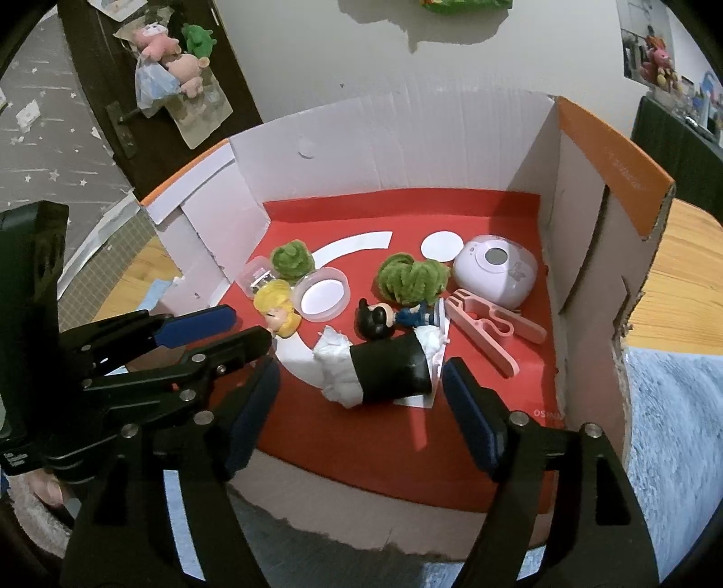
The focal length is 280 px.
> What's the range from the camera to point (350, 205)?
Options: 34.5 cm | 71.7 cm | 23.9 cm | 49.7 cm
23.9 cm
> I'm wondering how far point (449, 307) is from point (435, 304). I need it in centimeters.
0.9 cm.
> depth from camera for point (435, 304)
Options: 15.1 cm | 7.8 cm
15.1 cm
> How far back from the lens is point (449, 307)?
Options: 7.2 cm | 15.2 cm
15.2 cm
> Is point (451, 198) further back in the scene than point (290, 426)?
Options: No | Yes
Yes
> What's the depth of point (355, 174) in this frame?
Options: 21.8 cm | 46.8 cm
21.8 cm
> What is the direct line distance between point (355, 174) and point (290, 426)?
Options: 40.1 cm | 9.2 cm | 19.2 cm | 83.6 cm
19.2 cm
